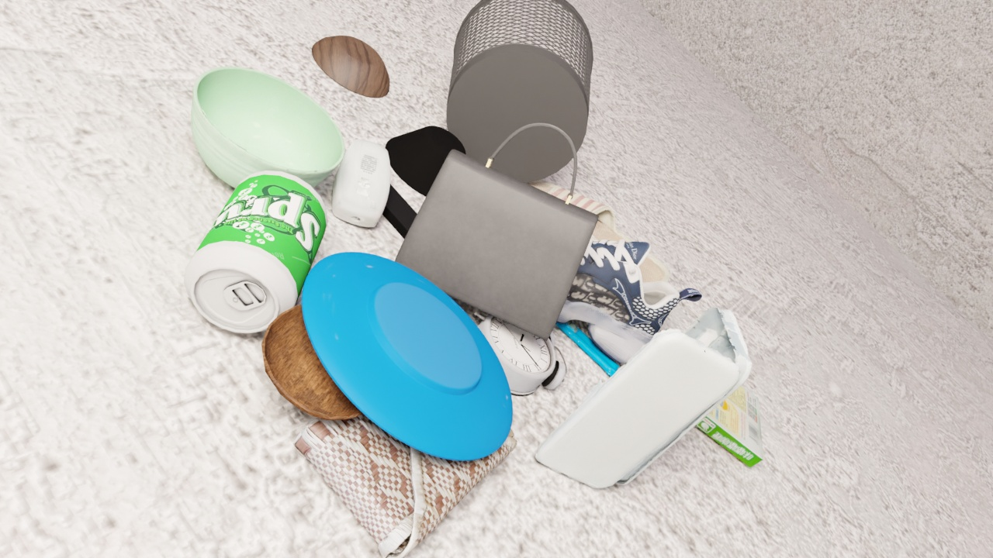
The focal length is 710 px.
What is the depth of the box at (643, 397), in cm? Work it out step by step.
Opposite edges: (556, 472), (733, 314)
Physical size across the line of sight ≈ 23.0 cm
Size in pixels = √((733 - 556)² + (472 - 314)²) = 237 px
Depth = focal length × physical size / size in pixels = 710 × 23.0 / 237 = 68.9 cm
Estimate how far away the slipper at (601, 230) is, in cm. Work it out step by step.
Opposite edges: (550, 182), (665, 283)
Physical size across the line of sight ≈ 20.8 cm
Size in pixels = √((665 - 550)² + (283 - 182)²) = 153 px
Depth = focal length × physical size / size in pixels = 710 × 20.8 / 153 = 96.5 cm
